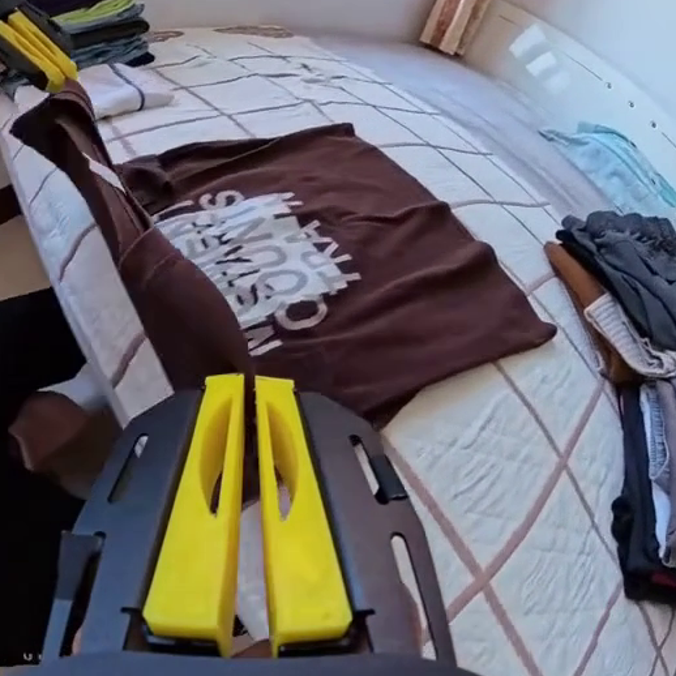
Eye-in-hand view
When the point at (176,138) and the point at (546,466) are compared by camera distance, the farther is the point at (176,138).
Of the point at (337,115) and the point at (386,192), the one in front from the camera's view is the point at (386,192).
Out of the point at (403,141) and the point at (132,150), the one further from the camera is the point at (403,141).
